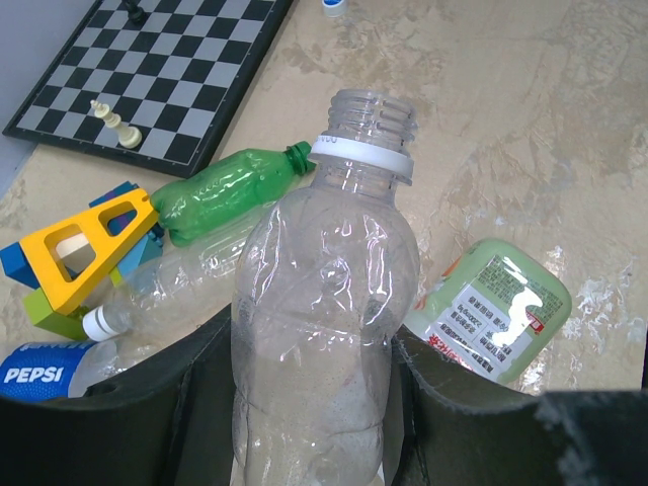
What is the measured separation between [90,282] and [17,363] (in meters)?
0.089

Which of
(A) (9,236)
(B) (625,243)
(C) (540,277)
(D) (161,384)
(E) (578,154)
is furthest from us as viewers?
(A) (9,236)

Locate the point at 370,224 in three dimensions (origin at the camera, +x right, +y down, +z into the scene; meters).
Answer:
(0.010, -0.006, 0.103)

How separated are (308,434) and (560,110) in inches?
16.09

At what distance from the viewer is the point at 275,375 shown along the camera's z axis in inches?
3.88

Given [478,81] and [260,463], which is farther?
[478,81]

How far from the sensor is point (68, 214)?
46.0cm

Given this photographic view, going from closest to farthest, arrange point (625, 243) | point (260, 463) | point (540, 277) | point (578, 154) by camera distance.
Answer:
point (260, 463)
point (540, 277)
point (625, 243)
point (578, 154)

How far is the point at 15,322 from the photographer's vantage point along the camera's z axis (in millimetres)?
418

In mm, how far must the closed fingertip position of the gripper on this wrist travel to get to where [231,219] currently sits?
244

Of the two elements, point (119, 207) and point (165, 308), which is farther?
point (119, 207)

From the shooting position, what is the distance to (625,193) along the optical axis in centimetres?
34.1

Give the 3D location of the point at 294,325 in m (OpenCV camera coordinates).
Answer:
(-0.009, 0.020, 0.099)

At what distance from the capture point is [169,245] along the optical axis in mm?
405

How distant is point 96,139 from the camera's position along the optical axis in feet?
1.533

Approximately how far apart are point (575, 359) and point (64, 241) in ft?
1.548

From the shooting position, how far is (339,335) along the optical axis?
0.097m

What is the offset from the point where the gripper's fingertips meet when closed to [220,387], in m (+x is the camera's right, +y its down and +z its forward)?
(-0.020, 0.012, -0.047)

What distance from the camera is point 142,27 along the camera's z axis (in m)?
0.531

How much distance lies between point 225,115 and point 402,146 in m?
0.379

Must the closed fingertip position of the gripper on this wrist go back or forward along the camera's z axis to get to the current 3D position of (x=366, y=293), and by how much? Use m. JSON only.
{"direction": "back", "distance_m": 0.050}

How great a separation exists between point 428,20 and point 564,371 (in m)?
0.399

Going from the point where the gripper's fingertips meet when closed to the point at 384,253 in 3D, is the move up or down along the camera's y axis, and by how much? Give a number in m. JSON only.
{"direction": "up", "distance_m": 0.022}

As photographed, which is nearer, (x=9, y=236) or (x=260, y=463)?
(x=260, y=463)

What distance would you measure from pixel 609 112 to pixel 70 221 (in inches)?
20.89

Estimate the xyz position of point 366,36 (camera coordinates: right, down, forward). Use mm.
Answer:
(42, -250, 469)

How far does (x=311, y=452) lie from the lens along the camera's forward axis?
0.096 m
